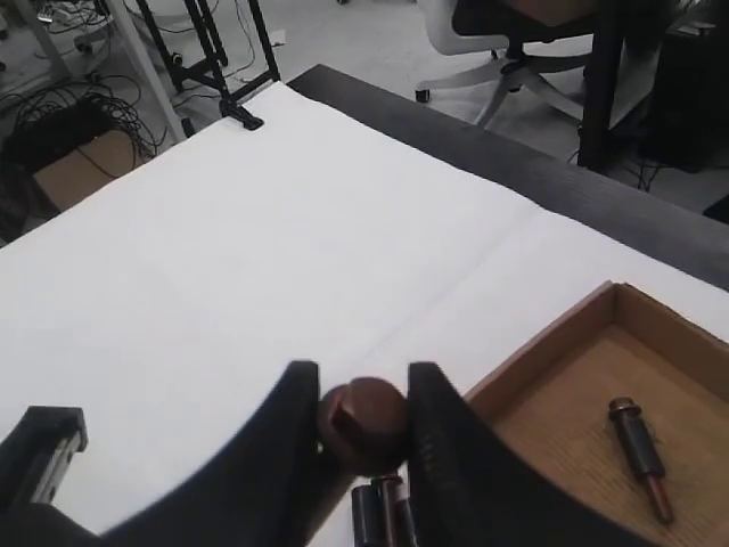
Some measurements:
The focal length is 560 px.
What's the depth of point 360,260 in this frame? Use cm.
51.7 cm, roughly.

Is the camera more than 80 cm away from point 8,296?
no

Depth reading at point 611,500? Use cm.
Its depth is about 34.1 cm.

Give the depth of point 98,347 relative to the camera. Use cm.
It's 49.5 cm away.

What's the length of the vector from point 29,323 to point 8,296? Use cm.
roughly 5.4 cm

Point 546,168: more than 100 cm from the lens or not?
no

